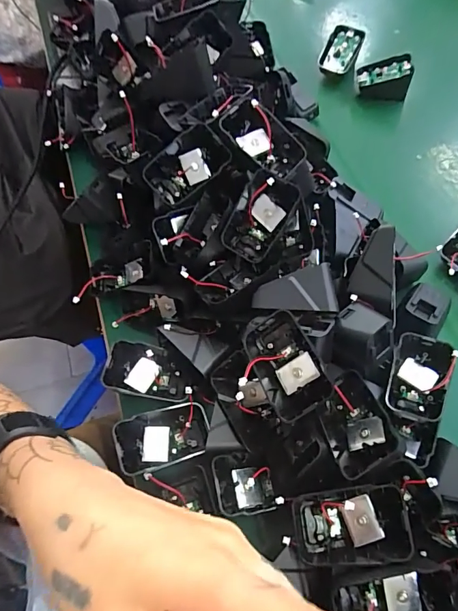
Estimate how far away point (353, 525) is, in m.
0.25
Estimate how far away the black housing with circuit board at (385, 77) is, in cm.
53.4
